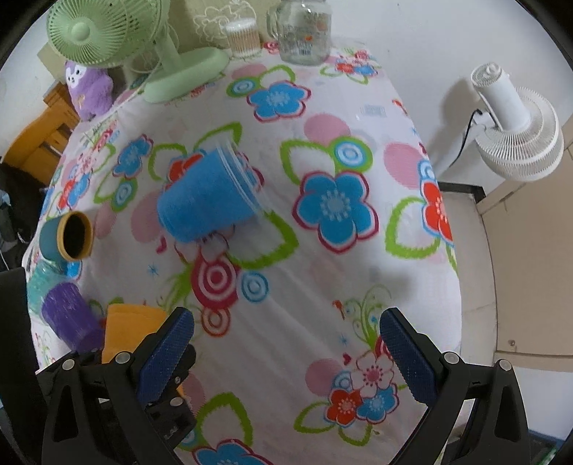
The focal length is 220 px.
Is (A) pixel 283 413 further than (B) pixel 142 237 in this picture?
No

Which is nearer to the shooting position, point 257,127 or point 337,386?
point 337,386

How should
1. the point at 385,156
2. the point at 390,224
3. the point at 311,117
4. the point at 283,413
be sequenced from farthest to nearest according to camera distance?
the point at 311,117
the point at 385,156
the point at 390,224
the point at 283,413

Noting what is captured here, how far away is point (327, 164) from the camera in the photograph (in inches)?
8.84

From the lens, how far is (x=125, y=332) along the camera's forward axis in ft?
0.415

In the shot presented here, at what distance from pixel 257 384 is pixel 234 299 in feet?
0.264

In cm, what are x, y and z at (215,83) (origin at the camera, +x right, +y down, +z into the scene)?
(-11.6, -24.8, 29.6)

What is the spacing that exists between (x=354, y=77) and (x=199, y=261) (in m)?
0.341

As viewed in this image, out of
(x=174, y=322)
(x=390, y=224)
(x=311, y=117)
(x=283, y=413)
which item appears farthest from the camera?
(x=311, y=117)

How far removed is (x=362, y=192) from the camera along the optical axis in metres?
0.212

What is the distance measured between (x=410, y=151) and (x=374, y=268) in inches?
5.99

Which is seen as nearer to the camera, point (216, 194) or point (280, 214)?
point (216, 194)

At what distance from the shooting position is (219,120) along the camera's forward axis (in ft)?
0.857

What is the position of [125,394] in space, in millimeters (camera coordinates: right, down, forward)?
(-50, 49, 42)

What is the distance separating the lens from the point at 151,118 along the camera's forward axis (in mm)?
285

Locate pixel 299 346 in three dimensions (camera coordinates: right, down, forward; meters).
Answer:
(0.011, 0.096, 0.171)

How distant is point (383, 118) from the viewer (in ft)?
0.805

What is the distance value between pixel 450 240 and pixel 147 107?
1.612ft

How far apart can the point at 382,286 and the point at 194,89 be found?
1.282 feet

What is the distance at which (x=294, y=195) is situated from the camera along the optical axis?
21.5cm

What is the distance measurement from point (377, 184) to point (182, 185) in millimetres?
184

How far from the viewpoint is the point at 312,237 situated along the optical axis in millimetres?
200

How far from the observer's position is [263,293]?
187 mm
